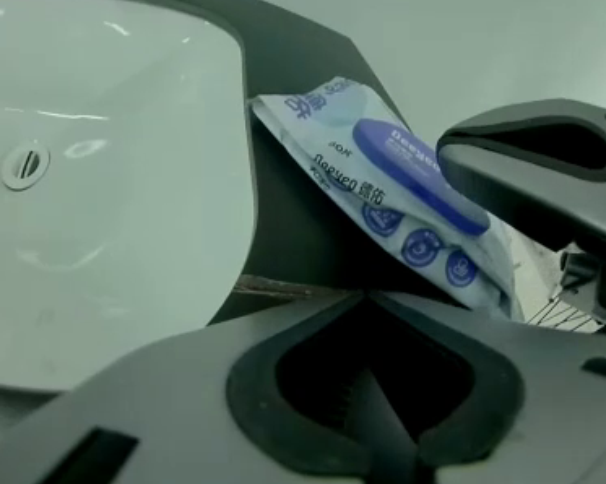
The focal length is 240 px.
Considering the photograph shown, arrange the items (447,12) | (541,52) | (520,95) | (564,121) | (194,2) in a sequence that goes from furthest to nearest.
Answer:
(520,95) → (541,52) → (447,12) → (194,2) → (564,121)

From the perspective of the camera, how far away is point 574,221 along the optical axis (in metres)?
0.058

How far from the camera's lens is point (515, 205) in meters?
0.079

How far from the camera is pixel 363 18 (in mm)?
271

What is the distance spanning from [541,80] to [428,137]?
18.08 inches

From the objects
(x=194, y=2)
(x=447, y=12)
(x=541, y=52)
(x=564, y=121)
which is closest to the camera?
(x=564, y=121)

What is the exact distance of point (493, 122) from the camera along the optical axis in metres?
0.091

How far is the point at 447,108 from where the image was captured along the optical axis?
1.637 ft

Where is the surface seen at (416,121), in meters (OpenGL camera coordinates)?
(0.290, 0.307, -0.532)

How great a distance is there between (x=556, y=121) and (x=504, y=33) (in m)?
0.533

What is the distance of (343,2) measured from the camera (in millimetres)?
245

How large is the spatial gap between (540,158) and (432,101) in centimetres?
54.3

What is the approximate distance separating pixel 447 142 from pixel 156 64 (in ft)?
0.910

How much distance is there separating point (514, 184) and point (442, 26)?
0.452 m

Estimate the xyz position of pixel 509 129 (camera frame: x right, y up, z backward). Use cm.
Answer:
(10.2, 5.2, -8.5)

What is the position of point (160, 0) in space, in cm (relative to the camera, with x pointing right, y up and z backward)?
(-16.3, 22.2, -16.3)

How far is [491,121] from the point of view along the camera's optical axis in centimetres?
9.2

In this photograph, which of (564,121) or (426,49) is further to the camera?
(426,49)

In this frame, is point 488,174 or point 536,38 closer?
point 488,174

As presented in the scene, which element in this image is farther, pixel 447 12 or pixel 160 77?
pixel 447 12

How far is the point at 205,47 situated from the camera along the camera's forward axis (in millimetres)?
187

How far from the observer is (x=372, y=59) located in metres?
0.346

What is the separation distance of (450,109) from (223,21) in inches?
23.53
